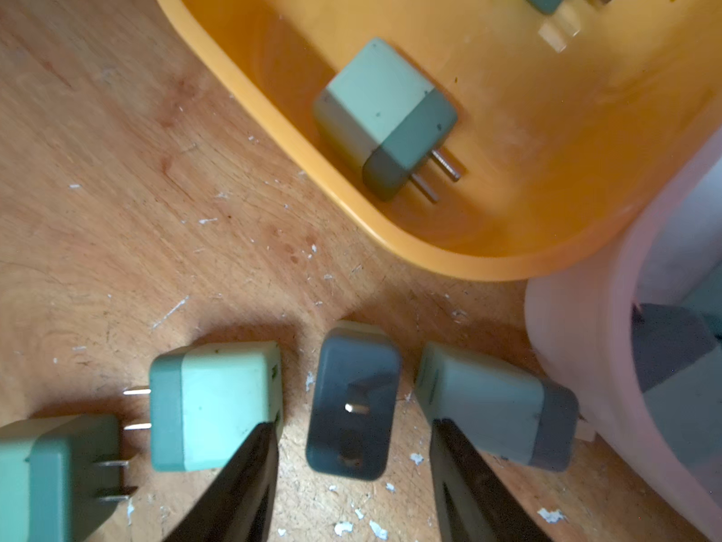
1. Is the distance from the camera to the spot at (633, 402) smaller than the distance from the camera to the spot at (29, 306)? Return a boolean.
true
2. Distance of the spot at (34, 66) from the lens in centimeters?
In camera coordinates, the spot at (34, 66) has a depth of 14 centimetres.
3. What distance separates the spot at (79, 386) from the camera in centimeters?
As far as I can tell, the spot at (79, 386) is 14 centimetres from the camera.
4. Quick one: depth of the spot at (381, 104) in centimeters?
The distance between the lens and the spot at (381, 104) is 12 centimetres.
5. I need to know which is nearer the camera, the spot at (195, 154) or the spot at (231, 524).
Comparing how far the spot at (195, 154) and the spot at (231, 524) are from the camera, the nearer is the spot at (231, 524).
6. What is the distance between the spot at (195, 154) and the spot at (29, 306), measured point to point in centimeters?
In the real scene, the spot at (195, 154) and the spot at (29, 306) are separated by 10 centimetres, point to point.
